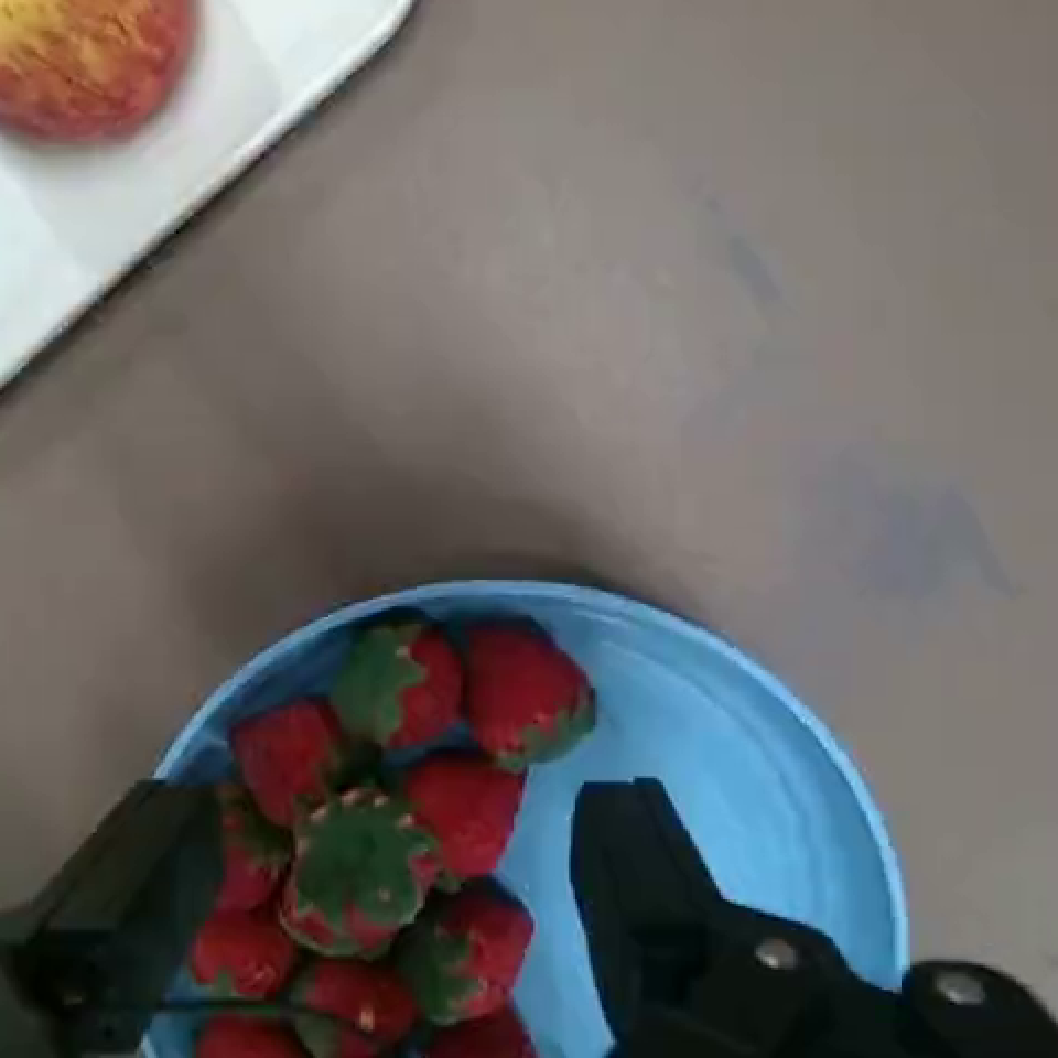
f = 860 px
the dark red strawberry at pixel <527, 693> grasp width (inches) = 1.2
